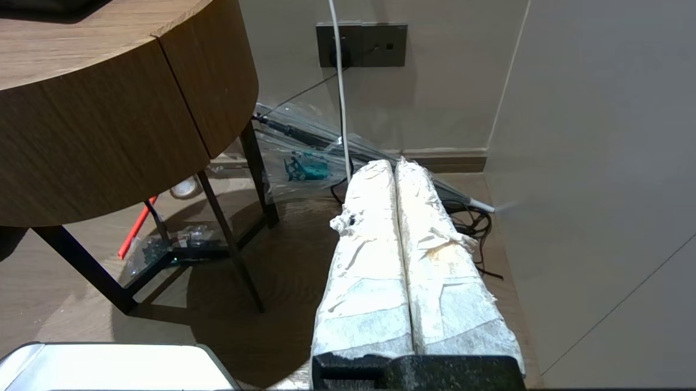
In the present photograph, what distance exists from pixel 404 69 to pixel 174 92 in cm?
52.8

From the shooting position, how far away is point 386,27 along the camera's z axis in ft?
2.33

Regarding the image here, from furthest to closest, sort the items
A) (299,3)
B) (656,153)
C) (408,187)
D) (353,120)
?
(353,120) > (299,3) > (656,153) > (408,187)

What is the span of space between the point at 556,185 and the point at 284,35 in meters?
0.56

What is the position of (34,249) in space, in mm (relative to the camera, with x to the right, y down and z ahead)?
(-734, 126, 904)

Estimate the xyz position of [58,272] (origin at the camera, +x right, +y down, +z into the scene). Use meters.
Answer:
(-0.649, 0.173, 0.865)

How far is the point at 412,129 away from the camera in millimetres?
913

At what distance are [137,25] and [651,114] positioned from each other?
1.699ft

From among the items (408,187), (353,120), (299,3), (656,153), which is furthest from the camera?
(353,120)

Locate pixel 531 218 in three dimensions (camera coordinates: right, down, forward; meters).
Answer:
(0.341, 0.042, 0.692)

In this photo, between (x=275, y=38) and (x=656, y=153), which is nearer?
(x=656, y=153)

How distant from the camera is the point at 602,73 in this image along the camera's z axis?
0.46m

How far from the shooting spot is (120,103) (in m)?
0.34

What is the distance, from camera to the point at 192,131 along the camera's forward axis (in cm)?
41.5

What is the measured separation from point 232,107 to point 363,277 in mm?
426

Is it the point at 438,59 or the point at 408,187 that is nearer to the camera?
the point at 408,187

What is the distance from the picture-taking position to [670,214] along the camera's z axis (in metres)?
0.36

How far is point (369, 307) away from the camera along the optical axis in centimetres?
7.4

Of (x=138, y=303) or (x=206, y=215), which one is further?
(x=206, y=215)

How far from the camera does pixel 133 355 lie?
0.49 metres

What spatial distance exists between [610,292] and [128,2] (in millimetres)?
644

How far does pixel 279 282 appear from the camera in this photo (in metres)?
0.83

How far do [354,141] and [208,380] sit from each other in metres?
0.59
